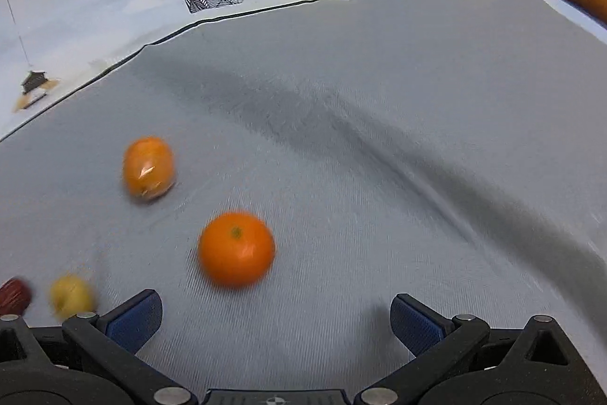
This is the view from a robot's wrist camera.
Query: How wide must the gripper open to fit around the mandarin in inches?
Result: 1.4 in
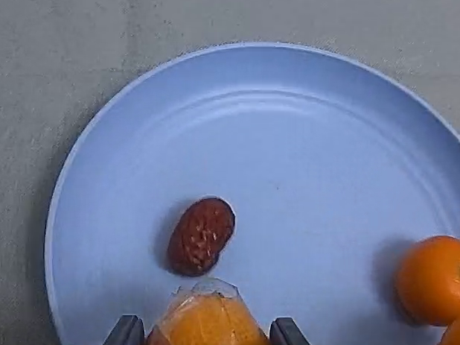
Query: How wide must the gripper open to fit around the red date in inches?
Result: 0.8 in
